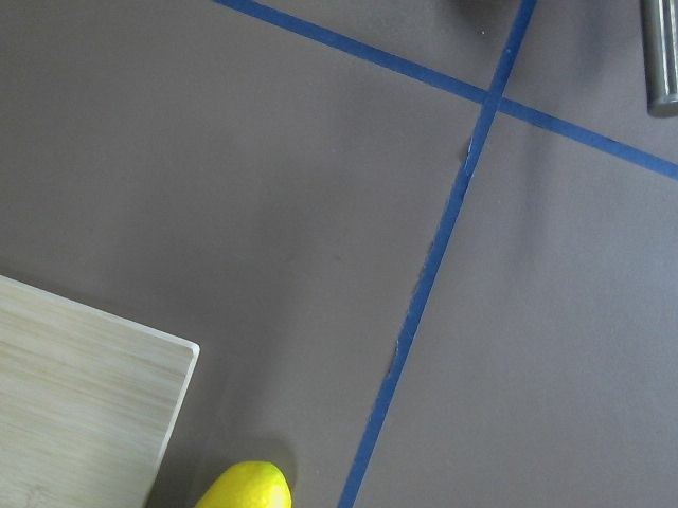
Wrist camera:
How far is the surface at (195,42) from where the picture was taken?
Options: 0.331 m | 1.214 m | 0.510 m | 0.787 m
0.331 m
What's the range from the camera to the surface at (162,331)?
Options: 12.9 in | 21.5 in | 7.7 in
12.9 in
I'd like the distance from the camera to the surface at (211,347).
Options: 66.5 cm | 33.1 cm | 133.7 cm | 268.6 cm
33.1 cm
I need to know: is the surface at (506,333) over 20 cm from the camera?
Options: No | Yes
Yes
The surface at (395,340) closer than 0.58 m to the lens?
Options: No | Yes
Yes
